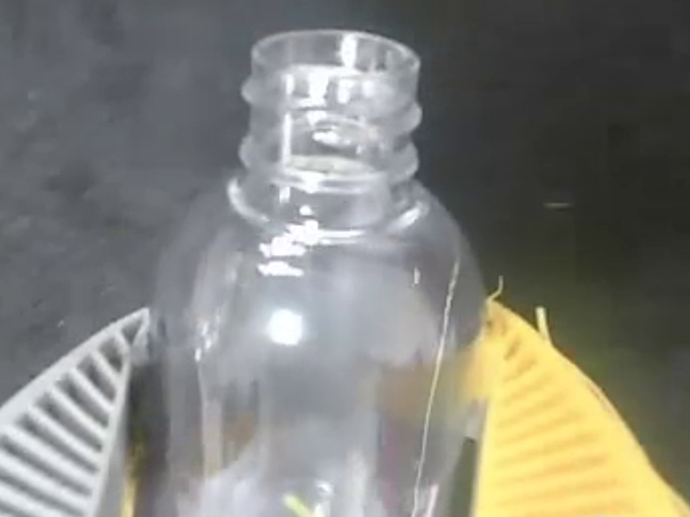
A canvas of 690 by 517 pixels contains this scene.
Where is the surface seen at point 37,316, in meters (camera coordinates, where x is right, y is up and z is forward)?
(-0.049, -0.009, 0.143)

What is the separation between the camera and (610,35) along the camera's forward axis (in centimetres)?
12.5

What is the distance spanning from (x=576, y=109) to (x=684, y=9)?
0.019 m

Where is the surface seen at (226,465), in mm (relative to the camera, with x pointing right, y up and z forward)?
(-14, -24, 109)

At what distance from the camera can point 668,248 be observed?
13.9 centimetres

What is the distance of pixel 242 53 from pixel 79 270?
0.043 meters

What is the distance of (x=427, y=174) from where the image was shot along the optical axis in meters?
0.134

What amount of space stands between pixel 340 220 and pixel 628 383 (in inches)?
2.67

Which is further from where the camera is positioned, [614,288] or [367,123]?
[614,288]

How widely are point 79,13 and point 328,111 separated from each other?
4.4 cm

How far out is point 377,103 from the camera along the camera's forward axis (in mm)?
102

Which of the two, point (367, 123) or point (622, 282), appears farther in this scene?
point (622, 282)

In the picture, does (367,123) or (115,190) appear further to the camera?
(115,190)

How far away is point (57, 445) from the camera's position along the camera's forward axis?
9.9 cm

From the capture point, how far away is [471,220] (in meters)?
0.137

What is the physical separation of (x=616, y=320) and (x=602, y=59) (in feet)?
0.136

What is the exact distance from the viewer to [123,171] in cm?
13.3

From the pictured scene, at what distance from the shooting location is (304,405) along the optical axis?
105 mm

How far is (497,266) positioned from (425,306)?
0.035 m

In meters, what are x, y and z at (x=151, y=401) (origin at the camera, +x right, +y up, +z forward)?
(-0.024, -0.018, 0.115)

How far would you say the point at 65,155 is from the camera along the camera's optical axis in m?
0.132
